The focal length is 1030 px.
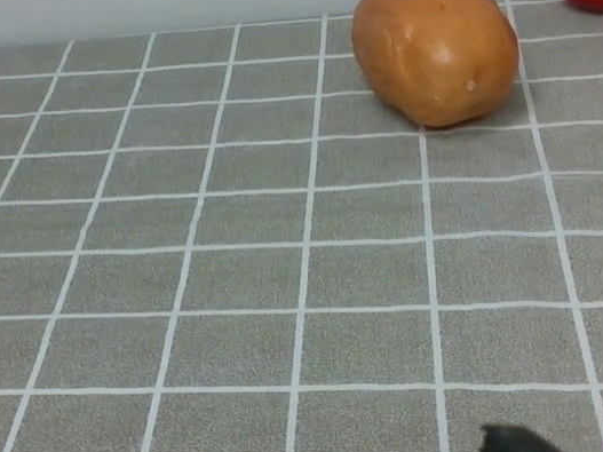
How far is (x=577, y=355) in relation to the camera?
0.346m

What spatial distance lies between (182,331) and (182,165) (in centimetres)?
11.2

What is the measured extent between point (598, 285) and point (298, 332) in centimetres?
10.6

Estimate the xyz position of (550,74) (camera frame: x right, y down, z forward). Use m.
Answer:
(0.115, -0.070, 0.495)

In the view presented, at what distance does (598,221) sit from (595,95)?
9.6 cm

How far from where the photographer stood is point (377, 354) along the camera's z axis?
352 mm

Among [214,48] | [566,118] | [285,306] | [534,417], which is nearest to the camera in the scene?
[534,417]

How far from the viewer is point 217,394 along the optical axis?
1.120 feet

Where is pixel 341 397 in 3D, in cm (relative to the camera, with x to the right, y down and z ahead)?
(1.3, 5.6, 33.6)

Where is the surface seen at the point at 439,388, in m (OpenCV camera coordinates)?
(0.044, 0.052, 0.337)

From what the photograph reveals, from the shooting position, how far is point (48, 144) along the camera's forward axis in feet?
1.588

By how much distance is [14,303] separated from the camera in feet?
1.269

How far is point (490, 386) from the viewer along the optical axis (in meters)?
0.337

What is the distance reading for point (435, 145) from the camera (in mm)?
455

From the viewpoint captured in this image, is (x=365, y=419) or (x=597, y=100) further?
(x=597, y=100)

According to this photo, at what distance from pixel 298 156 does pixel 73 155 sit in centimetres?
10.6

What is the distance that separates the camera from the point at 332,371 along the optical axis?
346 mm

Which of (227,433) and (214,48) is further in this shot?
(214,48)

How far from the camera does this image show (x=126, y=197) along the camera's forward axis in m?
0.442

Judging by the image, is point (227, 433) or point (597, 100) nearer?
point (227, 433)

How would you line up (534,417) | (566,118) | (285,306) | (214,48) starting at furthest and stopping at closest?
1. (214,48)
2. (566,118)
3. (285,306)
4. (534,417)

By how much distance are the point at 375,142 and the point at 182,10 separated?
0.178 meters

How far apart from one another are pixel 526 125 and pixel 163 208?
0.162 m
